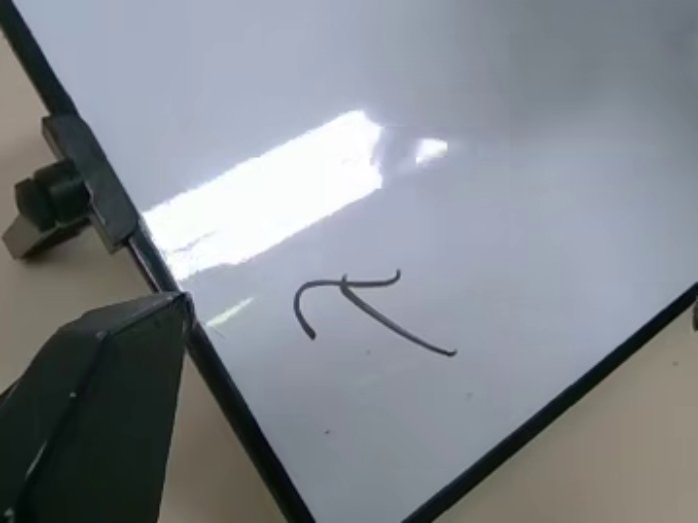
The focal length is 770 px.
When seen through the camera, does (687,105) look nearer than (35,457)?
No

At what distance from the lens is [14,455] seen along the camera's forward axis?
64 mm

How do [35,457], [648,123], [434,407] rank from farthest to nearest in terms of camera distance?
[648,123], [434,407], [35,457]

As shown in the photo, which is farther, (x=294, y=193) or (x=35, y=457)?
(x=294, y=193)

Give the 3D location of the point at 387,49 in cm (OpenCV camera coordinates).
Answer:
(1.1, -6.0, 21.7)

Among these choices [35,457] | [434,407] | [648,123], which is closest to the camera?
[35,457]

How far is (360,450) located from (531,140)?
0.345 feet

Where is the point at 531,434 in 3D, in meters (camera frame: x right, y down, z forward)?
(0.049, 0.046, 0.202)

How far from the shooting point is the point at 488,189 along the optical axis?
0.22 metres

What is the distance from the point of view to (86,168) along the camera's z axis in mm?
177

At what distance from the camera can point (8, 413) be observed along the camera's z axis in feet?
0.23

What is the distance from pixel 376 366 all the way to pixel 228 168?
0.06m

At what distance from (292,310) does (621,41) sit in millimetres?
149

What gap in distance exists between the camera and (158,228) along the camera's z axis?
18.3cm

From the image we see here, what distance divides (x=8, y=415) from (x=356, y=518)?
0.13 meters

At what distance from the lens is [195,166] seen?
0.19 metres

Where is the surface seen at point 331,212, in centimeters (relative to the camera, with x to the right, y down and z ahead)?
(-0.4, -1.3, 19.9)

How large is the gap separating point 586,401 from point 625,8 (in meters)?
0.13

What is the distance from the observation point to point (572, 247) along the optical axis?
0.728ft

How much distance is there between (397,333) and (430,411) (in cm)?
2.1

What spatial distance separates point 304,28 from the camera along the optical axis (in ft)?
0.69

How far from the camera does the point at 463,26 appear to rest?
228mm

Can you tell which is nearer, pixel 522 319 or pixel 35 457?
pixel 35 457
